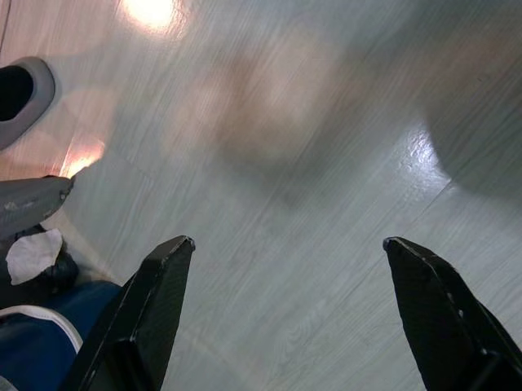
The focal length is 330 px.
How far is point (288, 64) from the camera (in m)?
0.46
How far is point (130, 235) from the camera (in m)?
0.59
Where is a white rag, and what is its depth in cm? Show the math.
Position in the image: (33, 252)
Edge pixels: (30, 236), (39, 272)
Span in pixels = √((39 − 30)² + (272 − 236)²) = 37 px
Actual span ≈ 7.2 cm
Depth = focal length × actual span ÷ span in pixels = 330 × 7.2 ÷ 37 = 64.2 cm
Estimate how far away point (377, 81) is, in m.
0.43
